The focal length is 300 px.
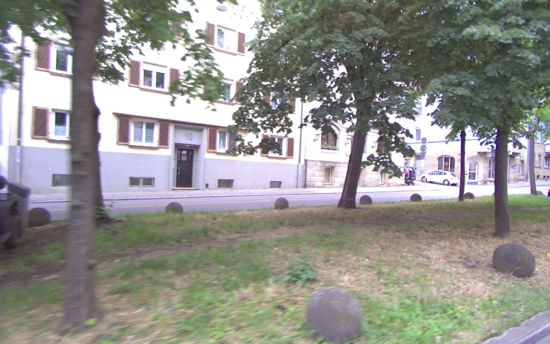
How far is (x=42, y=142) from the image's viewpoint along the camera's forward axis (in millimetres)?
14290

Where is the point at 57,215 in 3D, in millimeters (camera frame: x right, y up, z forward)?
(-5570, -1080, 7776)

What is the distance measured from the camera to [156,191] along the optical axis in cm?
1546

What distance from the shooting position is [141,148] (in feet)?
53.8

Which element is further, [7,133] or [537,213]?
[7,133]

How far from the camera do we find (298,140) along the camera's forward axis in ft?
70.6

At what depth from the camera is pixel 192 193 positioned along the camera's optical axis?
1544 centimetres

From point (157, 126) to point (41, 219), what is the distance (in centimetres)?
1043

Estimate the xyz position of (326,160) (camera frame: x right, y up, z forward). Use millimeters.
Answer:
(3874, 845, 22810)

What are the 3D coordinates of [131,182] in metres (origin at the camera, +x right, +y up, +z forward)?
(-7.87, -0.55, 16.59)

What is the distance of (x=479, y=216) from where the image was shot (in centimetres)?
788

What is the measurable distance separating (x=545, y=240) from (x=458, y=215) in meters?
2.34

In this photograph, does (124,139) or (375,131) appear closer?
(375,131)

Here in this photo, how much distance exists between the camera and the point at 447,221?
285 inches

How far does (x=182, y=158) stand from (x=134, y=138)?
2872mm

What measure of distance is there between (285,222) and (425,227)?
9.91 ft

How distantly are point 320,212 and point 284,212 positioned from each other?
37.3 inches

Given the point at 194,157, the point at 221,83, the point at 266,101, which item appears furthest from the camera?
the point at 194,157

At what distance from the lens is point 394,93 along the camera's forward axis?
17.3 ft

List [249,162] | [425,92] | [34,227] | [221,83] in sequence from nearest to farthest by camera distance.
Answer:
1. [221,83]
2. [425,92]
3. [34,227]
4. [249,162]

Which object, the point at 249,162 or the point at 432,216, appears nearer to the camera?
the point at 432,216

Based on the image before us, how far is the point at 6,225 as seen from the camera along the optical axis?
4924 millimetres

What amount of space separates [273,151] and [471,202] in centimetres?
802
